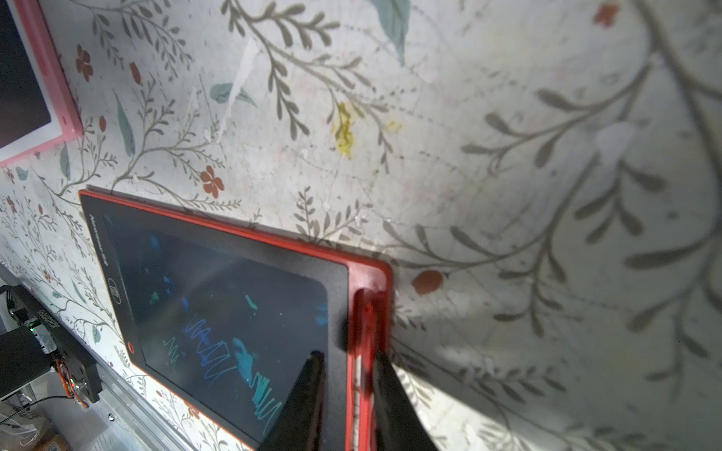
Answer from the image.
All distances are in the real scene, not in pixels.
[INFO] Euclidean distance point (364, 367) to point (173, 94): 13.5 cm
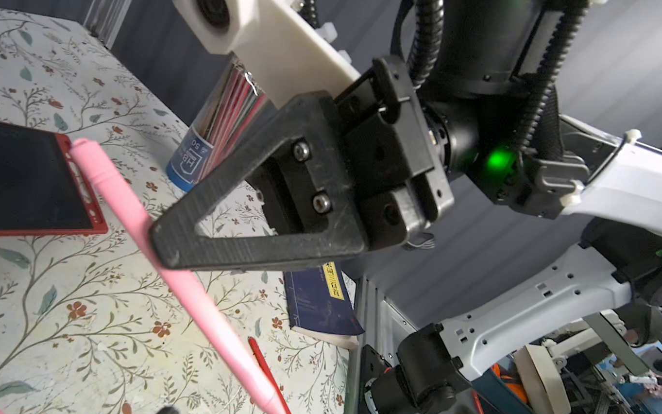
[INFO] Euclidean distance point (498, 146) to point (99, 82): 58.3 cm
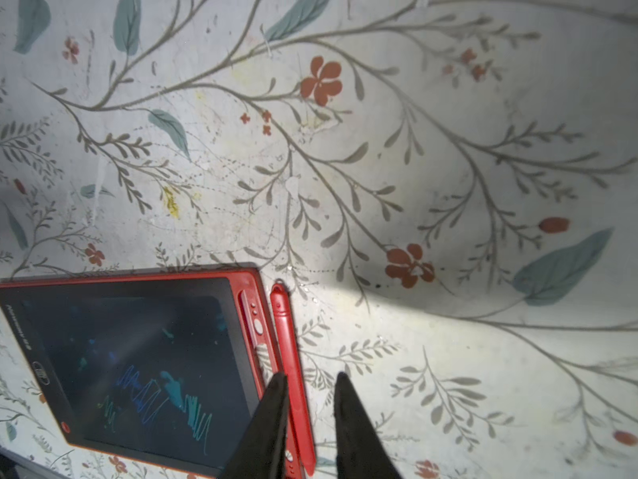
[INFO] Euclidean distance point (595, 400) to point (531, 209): 7.6 cm
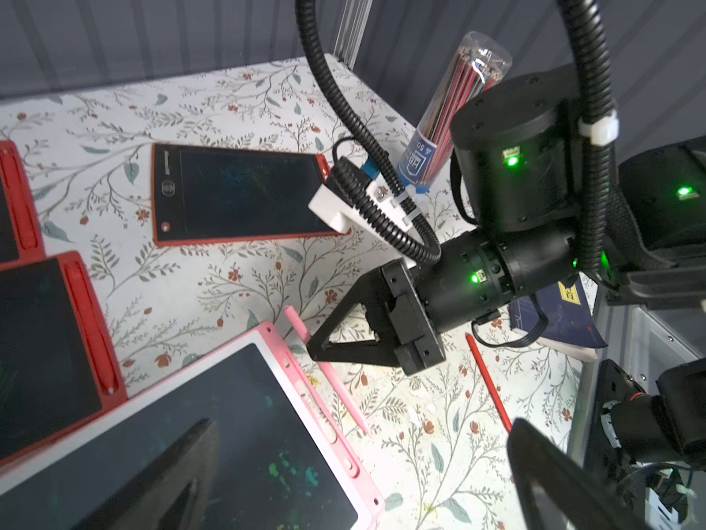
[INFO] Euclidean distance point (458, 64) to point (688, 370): 41.9 cm
